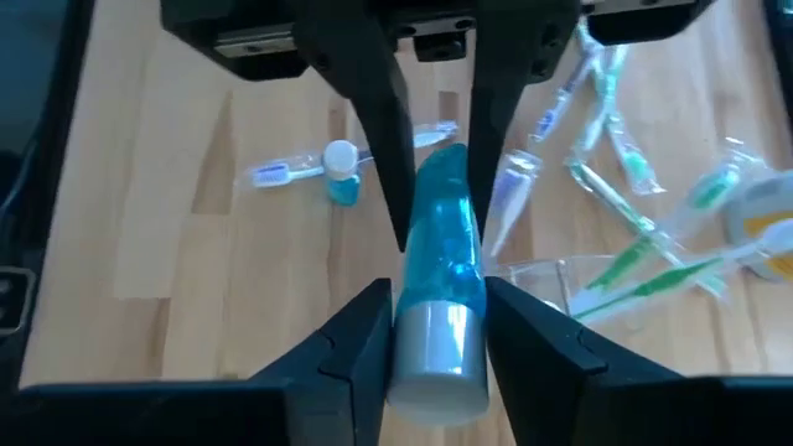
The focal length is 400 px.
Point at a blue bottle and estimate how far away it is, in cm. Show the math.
Pixel: (340, 156)
Opposite edges: (326, 174), (357, 172)
Apparent size = √((357 − 326)² + (174 − 172)²) = 31 px
Real size ≈ 2.1 cm
Depth = focal length × real size / apparent size = 400 × 2.1 / 31 = 27.1 cm
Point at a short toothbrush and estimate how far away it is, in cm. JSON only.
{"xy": [772, 245], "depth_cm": 24.0}
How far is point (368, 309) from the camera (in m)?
0.08
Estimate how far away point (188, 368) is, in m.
0.30
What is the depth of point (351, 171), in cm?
27.2
